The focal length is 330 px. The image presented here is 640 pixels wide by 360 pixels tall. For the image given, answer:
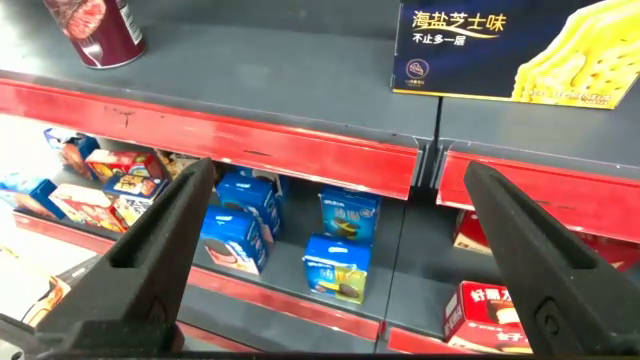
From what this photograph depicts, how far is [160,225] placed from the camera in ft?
0.29

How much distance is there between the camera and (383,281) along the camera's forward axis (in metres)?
0.59

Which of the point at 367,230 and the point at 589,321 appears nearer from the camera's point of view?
the point at 589,321

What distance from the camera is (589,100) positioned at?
0.800 ft

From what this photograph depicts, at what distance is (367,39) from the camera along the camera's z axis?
0.34m

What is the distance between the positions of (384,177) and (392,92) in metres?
0.08

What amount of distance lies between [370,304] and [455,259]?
0.18 m

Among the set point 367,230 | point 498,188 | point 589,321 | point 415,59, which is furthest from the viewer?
point 367,230

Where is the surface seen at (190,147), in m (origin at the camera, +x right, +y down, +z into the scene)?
(-0.115, -0.028, 0.306)

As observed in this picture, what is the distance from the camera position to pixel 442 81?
0.873 ft

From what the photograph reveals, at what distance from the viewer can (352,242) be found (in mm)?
501

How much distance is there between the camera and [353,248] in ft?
1.62

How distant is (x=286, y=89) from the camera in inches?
11.61

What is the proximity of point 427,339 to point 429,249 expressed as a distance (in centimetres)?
15.7

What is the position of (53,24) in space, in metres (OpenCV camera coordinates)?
(-0.321, -0.188, 0.408)

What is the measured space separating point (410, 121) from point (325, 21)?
185mm

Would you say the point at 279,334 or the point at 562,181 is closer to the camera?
the point at 562,181

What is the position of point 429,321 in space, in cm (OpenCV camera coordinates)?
(18.7, 23.6, 53.9)

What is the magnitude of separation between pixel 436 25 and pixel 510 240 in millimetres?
194

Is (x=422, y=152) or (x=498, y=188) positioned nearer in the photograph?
(x=498, y=188)

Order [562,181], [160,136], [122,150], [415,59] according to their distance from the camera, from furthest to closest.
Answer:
1. [122,150]
2. [160,136]
3. [415,59]
4. [562,181]

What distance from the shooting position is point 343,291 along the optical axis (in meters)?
0.54

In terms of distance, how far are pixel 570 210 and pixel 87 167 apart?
86.7cm
